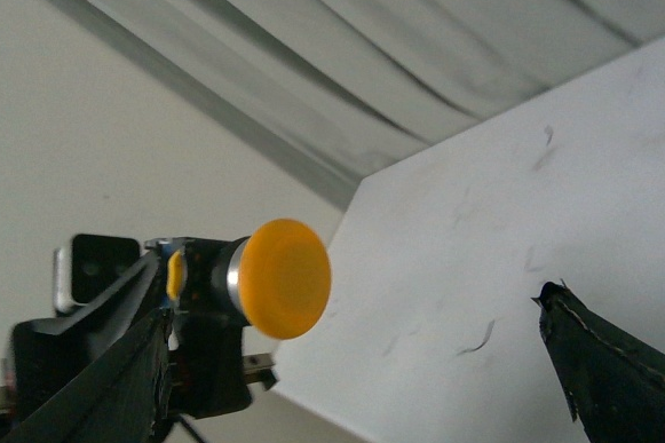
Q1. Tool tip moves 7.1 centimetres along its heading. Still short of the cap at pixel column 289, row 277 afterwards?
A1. No

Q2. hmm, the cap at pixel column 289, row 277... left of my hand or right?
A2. Left

